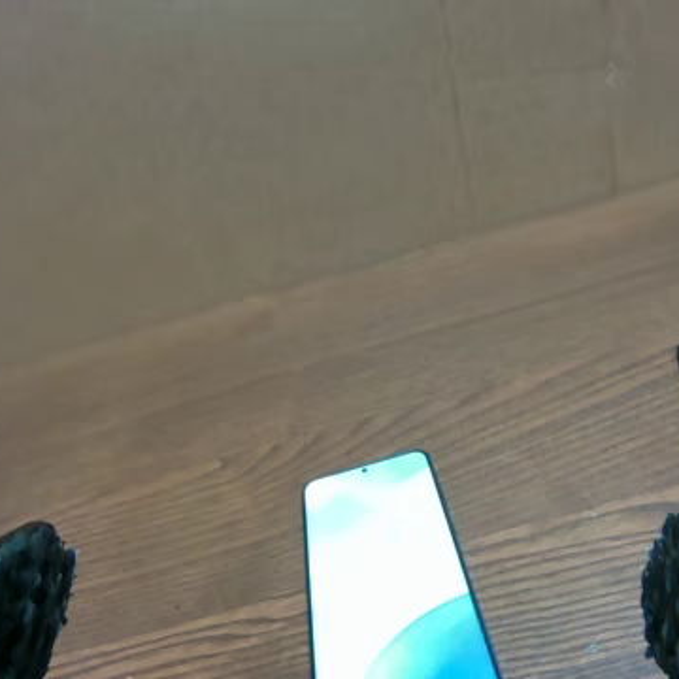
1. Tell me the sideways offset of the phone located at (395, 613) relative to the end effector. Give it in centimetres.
1.3 cm to the right
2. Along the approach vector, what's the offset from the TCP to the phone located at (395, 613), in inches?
4.6 in
